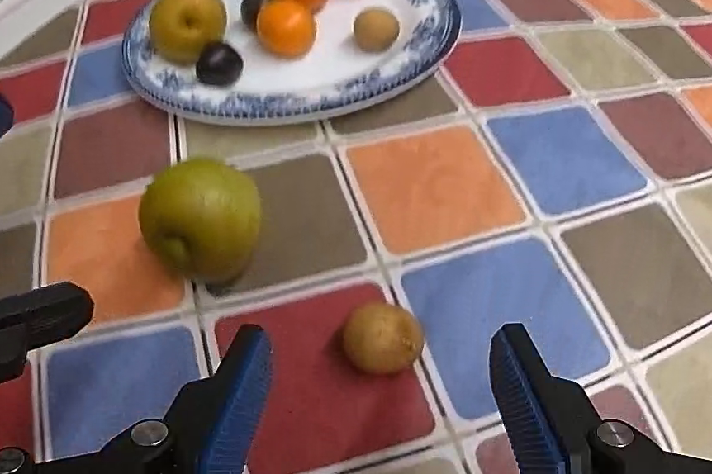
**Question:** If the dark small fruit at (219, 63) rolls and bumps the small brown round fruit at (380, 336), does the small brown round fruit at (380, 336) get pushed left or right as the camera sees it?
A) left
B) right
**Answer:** B) right

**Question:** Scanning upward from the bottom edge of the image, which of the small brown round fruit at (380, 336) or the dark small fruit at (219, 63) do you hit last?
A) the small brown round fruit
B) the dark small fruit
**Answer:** B) the dark small fruit

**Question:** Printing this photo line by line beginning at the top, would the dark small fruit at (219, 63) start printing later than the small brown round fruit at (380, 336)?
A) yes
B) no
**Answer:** B) no

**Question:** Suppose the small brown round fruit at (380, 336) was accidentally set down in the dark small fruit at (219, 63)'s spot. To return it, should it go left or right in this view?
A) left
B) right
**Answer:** B) right

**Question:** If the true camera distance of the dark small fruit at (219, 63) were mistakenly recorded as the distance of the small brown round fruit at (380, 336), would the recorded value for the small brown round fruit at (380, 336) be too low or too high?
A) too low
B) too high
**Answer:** B) too high

